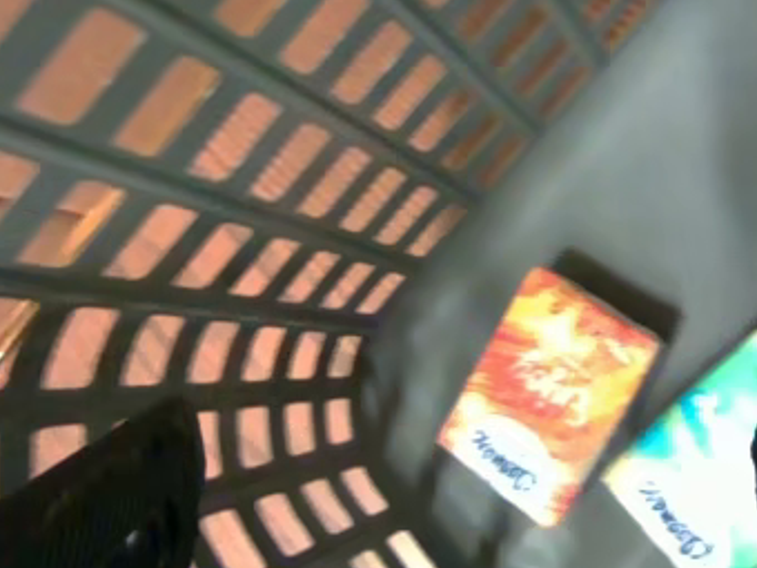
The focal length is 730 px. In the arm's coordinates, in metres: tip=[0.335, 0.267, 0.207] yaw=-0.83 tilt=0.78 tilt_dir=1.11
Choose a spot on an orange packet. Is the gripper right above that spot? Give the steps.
Orange packet: pixel (568, 357)
Spot straight below the gripper: (627, 401)
Offset right in the picture ≈ -0.019 m
Offset up in the picture ≈ 0.013 m
Picture right, in the arm's axes = (cos(yaw), sin(yaw)) = (cos(-0.83), sin(-0.83)) = (0.675, -0.738)
Picture up, in the arm's axes = (-sin(yaw), cos(yaw)) = (0.738, 0.675)
Move = offset right × picture right + offset up × picture up = -0.019 × (0.675, -0.738) + 0.013 × (0.738, 0.675) = (-0.003, 0.023) m
Target = tip + move = (0.335, 0.267) + (-0.003, 0.023) = (0.332, 0.290) m
Length of the move = √((-0.003)² + 0.023²) = 0.023 m
Lined up (within 0.02 m)? 0.023 ≥ 0.02, so no
